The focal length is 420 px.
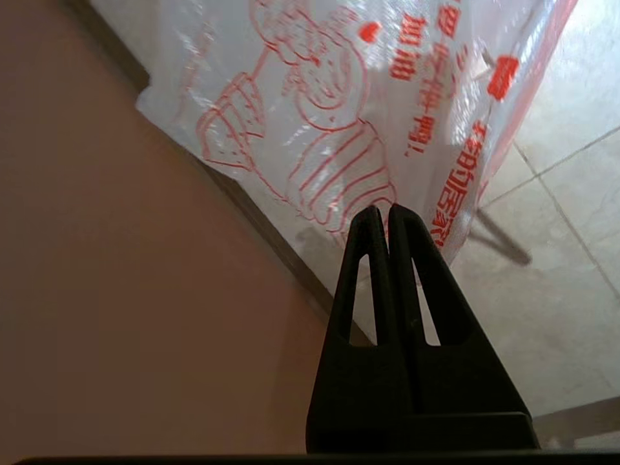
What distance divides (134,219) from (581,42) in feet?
1.501

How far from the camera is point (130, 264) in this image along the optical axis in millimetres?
392

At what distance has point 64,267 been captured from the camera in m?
0.349

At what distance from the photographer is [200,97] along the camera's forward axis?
1.502ft

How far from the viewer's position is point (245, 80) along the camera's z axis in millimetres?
426

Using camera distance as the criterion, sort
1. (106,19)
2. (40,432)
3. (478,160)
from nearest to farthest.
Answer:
(40,432), (478,160), (106,19)

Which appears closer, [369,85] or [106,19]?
[369,85]

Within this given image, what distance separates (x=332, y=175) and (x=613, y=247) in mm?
324

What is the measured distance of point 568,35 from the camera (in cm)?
37.3

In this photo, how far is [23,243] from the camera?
33.8cm

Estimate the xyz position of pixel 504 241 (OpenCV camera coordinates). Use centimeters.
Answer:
(22.6, 1.0, 47.4)

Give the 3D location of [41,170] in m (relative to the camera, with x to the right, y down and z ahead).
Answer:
(-0.232, -0.054, 0.383)

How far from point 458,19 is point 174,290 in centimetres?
34.8

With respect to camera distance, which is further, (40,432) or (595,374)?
(595,374)

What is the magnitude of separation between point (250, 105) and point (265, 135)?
3.4 centimetres

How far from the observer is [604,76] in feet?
1.230

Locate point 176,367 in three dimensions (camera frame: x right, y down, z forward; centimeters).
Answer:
(-11.4, 11.6, 36.7)

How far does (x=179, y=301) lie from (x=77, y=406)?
0.126 metres

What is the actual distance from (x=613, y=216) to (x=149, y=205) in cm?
48.9

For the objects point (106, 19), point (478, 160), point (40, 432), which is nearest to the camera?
point (40, 432)

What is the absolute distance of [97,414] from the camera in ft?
1.004

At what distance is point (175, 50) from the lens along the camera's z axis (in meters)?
0.448
